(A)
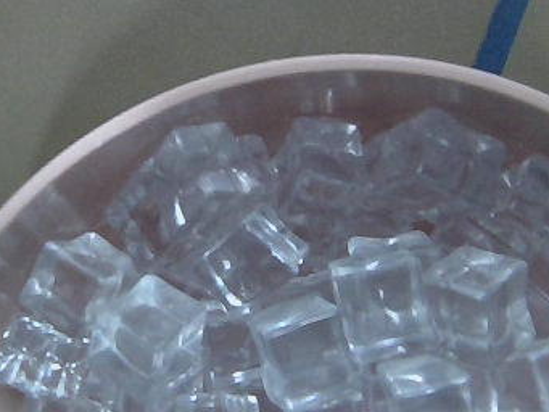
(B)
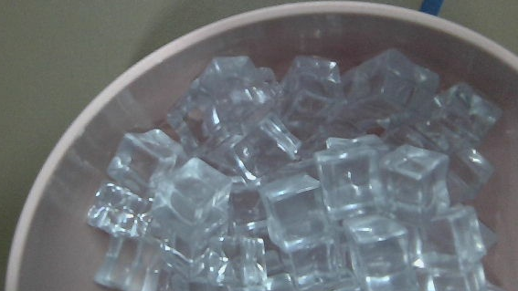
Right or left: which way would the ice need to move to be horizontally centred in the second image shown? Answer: left
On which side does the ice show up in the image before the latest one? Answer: left
